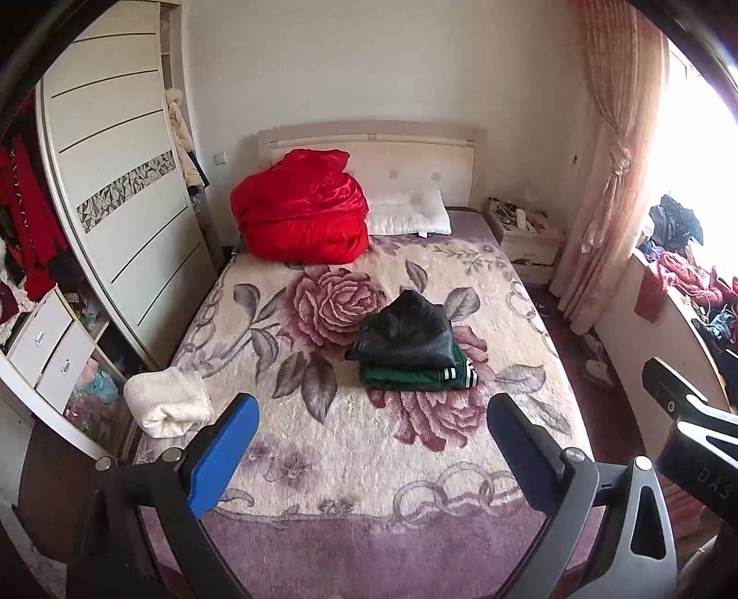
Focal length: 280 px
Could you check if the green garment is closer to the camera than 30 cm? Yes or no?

no

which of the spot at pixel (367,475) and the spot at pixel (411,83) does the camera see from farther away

the spot at pixel (411,83)

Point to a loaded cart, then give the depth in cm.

This photo doesn't show any loaded cart.

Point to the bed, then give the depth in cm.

(369,544), 44.4 cm

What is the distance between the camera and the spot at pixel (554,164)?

around 145.7 cm

